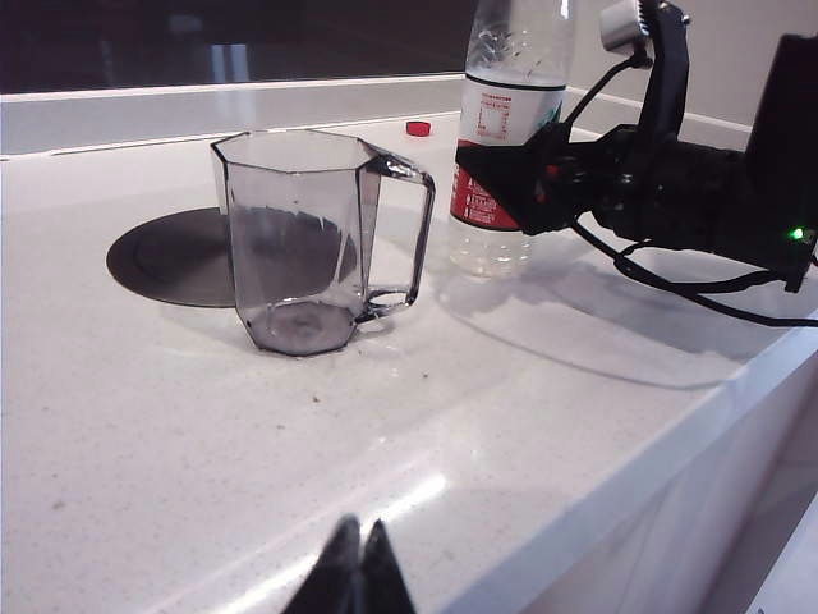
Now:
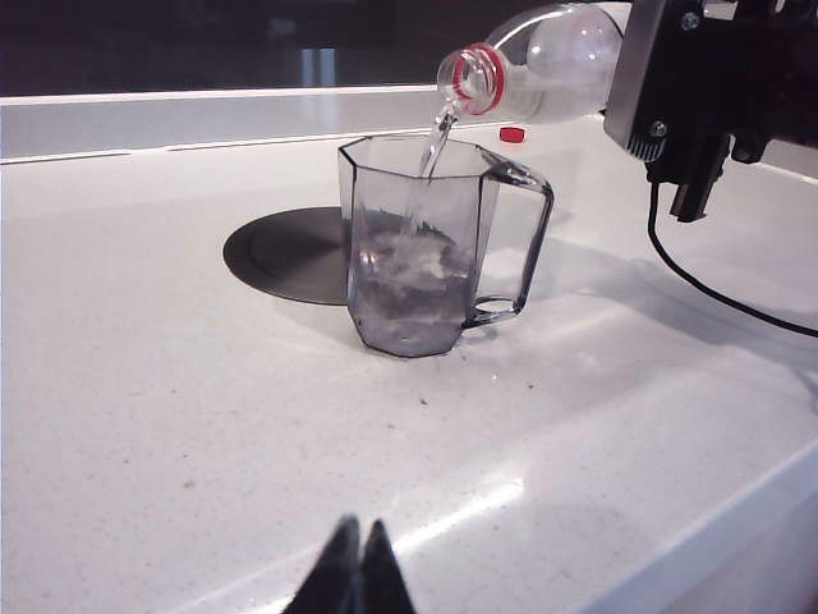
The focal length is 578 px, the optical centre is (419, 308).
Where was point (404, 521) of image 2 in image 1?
[288, 521]
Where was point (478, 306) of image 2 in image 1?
[372, 300]
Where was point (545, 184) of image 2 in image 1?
[425, 176]
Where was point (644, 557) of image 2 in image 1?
[526, 531]
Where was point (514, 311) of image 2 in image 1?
[407, 302]
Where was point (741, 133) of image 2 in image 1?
moved
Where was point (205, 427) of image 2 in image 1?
[77, 445]
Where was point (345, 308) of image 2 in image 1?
[234, 310]
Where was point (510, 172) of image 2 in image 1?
[390, 164]
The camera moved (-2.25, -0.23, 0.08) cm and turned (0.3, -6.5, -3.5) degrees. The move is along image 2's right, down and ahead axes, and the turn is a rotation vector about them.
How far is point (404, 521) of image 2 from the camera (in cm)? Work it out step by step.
Match in image 1: (288, 521)
Lens distortion: small
With the camera's turn undone = (288, 521) rotated by (-0.3, 6.5, 3.5) degrees = (343, 514)
Parallax in x = 343 - 404 = -61 px
Pixels from centre = 343 - 419 = -76 px
Depth = (focal length × move right - pixels from centre × move ahead) / parallax = (578 × (-2.25) - (-76) × 0.08) / (-61) = (-1300.5 - (-6.08)) / (-61) = -1294.42 / (-61) = 21.2 cm
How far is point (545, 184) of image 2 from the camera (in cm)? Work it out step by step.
Match in image 1: (425, 176)
Lens distortion: small
With the camera's turn undone = (425, 176) rotated by (-0.3, 6.5, 3.5) degrees = (499, 181)
Parallax in x = 499 - 545 = -46 px
Pixels from centre = 499 - 419 = 80 px
Depth = (focal length × move right - pixels from centre × move ahead) / parallax = (578 × (-2.25) - 80 × 0.08) / (-46) = (-1300.5 - 6.4) / (-46) = -1306.9 / (-46) = 28.4 cm
